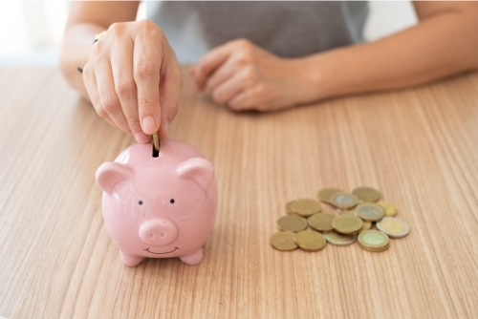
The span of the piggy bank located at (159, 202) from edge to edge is 8 centimeters.
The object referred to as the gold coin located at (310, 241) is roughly 2 centimeters long.
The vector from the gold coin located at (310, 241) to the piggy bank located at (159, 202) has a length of 12 centimeters.
